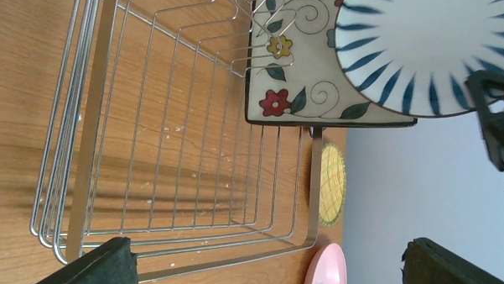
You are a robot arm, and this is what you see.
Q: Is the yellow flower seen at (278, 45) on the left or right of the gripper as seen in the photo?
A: right
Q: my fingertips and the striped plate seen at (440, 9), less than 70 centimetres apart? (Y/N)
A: Y
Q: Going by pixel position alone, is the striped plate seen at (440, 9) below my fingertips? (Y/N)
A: N
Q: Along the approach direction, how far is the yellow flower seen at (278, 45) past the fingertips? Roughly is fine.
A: 38 centimetres
